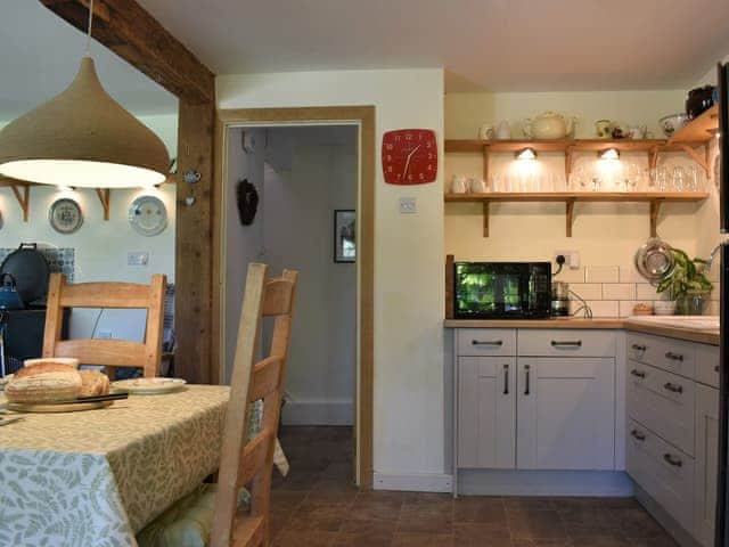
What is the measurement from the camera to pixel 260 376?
1.22 m

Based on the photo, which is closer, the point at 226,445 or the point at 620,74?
the point at 226,445

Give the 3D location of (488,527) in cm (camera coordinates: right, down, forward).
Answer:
(54, 110, 259)

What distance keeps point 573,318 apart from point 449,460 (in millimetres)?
1007

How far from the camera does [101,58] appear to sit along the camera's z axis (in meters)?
3.12

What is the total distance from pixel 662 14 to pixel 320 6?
1.42 metres

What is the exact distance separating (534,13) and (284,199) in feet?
8.30

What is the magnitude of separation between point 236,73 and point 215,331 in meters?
1.39

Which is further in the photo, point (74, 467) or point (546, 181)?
point (546, 181)

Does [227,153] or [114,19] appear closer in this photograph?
[114,19]

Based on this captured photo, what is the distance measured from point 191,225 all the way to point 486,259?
166cm

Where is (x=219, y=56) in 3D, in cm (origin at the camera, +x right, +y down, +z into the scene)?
(-72, -108, 296)

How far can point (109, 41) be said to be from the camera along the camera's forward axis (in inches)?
93.5

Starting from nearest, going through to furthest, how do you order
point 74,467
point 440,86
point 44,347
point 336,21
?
point 74,467 < point 44,347 < point 336,21 < point 440,86

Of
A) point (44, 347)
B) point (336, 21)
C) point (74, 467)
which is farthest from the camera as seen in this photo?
point (336, 21)

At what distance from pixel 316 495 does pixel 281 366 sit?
1.83 metres

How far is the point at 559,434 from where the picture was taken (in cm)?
289

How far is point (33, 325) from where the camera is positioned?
3.92 m

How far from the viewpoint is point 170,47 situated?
8.87 ft

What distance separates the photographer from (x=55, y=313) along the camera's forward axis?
1970mm

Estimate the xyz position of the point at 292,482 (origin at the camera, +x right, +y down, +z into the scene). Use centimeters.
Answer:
(-38, 111, 316)

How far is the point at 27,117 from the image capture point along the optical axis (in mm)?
1481

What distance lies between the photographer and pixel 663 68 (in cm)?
309
